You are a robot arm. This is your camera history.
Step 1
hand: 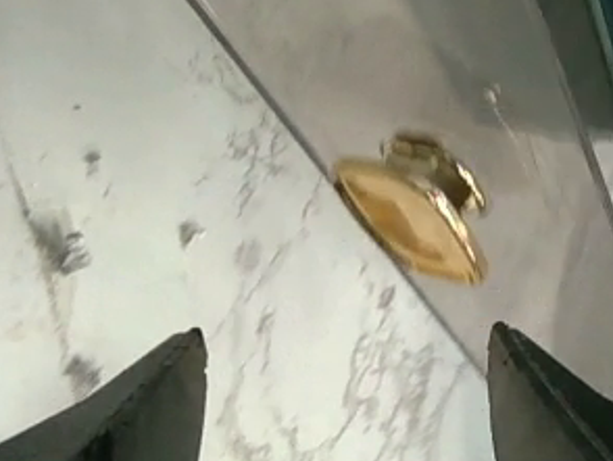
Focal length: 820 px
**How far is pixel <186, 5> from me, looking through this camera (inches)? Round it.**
10 in

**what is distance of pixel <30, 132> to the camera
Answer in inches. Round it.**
9 in

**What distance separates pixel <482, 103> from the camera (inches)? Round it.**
15 in

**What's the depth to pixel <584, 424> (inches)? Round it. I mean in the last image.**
4 in

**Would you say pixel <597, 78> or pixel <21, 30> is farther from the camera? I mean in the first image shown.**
pixel <597, 78>

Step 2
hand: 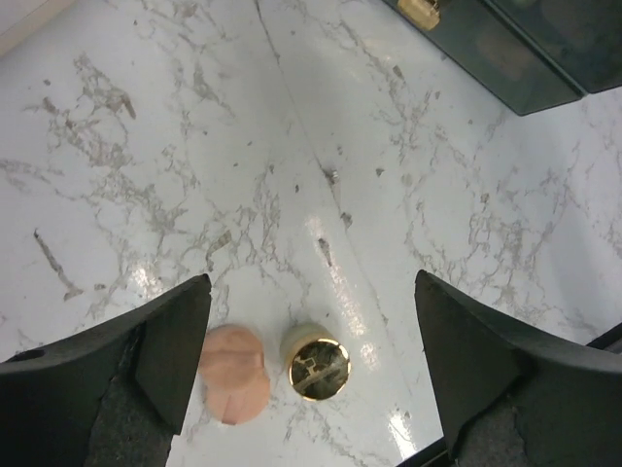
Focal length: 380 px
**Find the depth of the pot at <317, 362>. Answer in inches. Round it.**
13 in

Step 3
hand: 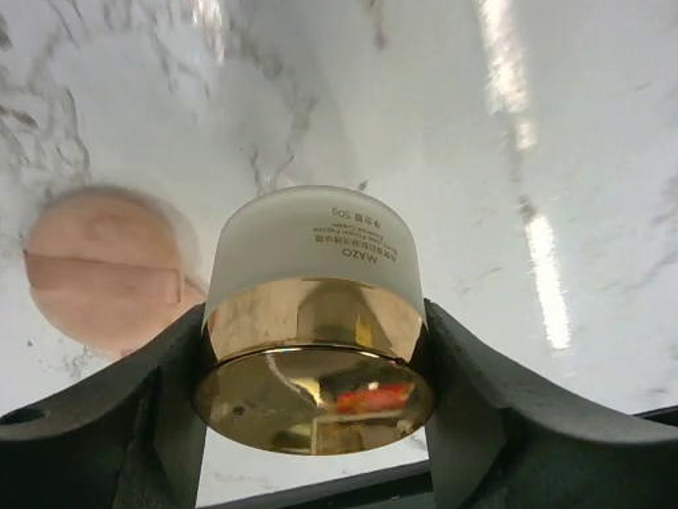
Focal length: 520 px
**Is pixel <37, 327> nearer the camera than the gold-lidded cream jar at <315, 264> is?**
nope

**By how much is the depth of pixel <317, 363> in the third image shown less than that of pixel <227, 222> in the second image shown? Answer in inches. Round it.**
9 in

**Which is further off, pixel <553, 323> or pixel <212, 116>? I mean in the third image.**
pixel <553, 323>

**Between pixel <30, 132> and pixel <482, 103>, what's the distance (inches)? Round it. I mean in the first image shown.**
9 in

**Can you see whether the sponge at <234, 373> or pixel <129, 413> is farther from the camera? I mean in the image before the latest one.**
the sponge at <234, 373>

